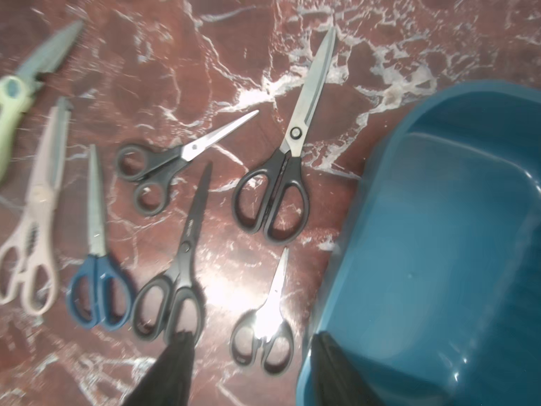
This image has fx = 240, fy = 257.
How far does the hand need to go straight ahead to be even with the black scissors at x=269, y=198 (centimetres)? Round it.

13

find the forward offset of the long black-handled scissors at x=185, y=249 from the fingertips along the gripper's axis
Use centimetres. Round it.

12

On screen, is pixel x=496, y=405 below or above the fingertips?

below

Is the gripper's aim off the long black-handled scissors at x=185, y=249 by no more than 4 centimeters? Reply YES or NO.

NO

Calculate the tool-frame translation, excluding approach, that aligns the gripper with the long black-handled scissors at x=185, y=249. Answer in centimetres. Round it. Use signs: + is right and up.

-6, -4

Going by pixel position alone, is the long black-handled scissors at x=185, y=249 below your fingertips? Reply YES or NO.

NO

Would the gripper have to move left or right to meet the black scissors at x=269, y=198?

right

